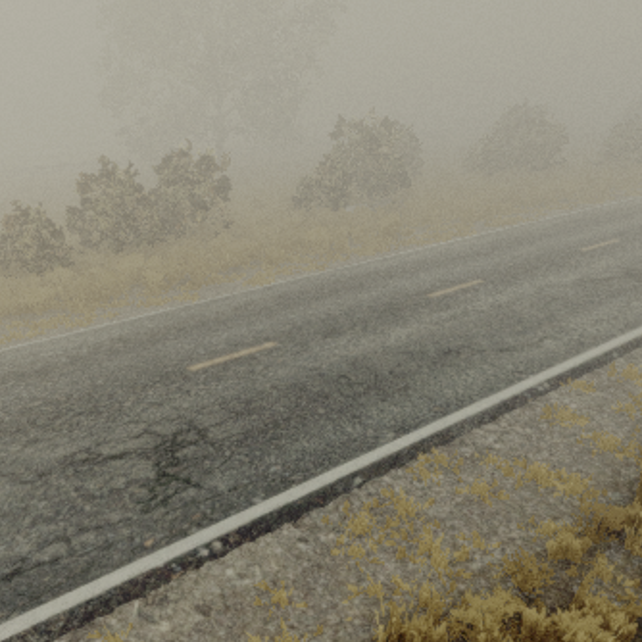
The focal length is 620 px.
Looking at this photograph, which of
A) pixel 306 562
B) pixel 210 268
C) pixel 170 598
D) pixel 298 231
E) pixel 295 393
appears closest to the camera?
pixel 170 598

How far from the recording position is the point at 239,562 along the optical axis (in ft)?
18.3

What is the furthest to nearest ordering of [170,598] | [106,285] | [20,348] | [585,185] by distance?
1. [585,185]
2. [106,285]
3. [20,348]
4. [170,598]

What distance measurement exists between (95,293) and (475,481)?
1074cm

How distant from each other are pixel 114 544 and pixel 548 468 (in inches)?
199

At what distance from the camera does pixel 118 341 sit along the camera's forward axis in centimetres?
1111

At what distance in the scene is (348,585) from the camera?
17.5 feet

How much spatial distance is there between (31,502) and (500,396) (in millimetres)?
6362

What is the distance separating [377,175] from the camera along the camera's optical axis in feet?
89.3

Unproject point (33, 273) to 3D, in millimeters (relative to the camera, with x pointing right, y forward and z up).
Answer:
(-7368, 15287, 1178)

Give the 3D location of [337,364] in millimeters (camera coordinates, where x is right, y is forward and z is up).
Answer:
(218, 9873, -737)

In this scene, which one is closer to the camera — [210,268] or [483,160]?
[210,268]

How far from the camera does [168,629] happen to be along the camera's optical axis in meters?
4.75

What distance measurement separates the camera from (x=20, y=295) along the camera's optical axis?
45.5 feet

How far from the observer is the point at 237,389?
8932 mm

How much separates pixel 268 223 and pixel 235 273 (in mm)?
6418

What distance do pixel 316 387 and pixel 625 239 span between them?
12.7m

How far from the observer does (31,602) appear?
4774 millimetres

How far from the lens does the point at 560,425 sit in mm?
8510

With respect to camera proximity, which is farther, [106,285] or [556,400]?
[106,285]

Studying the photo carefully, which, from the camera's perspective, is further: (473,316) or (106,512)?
(473,316)

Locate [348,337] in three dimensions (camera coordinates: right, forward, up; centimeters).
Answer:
(44, 1106, -35)

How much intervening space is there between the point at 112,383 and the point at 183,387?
1.16 metres
